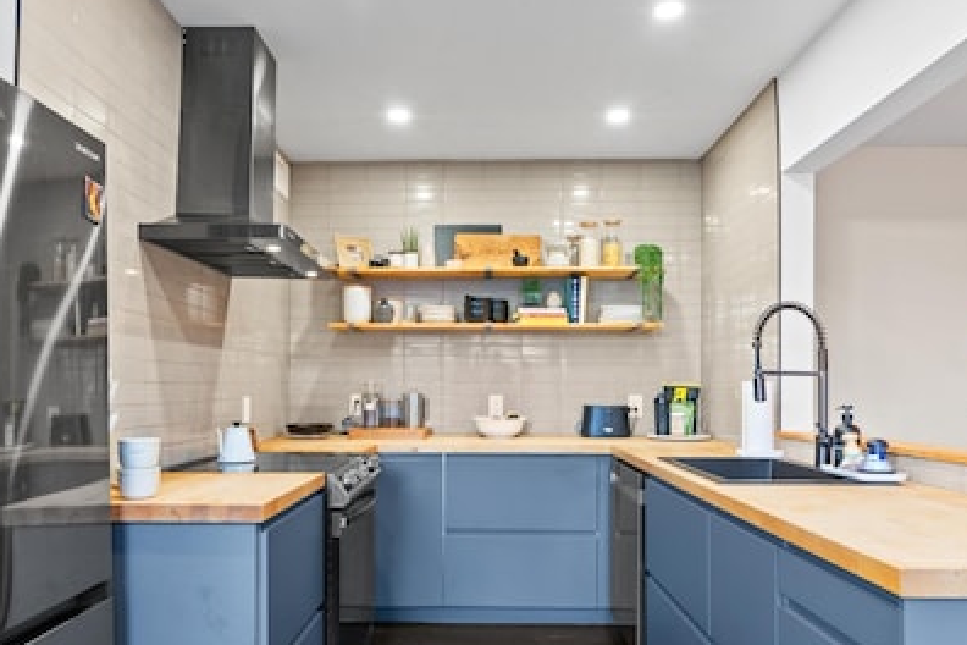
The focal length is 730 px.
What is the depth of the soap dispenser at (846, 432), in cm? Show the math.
Opposite edges: (848, 404), (848, 468)
True span ≈ 21.6 cm
Span in pixels = 468 − 404 = 64 px
Depth = focal length × true span / span in pixels = 730 × 21.6 / 64 = 246.4 cm
